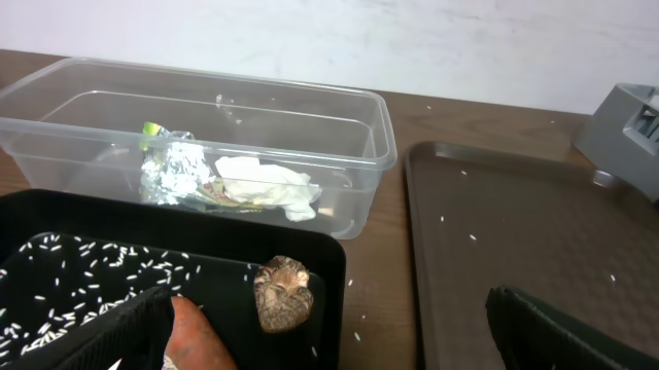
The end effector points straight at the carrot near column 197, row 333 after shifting three inches to the left and four inches down.
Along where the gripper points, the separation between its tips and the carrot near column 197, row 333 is three inches.
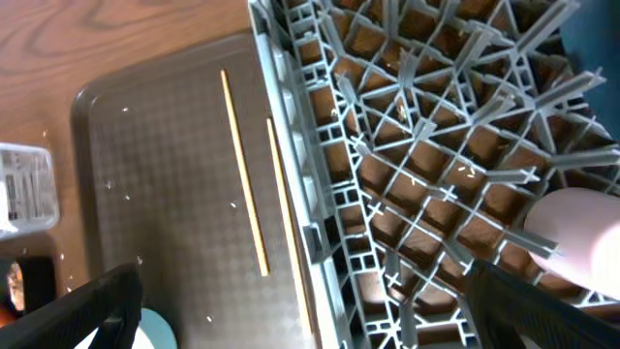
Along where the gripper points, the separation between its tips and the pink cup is four inches.
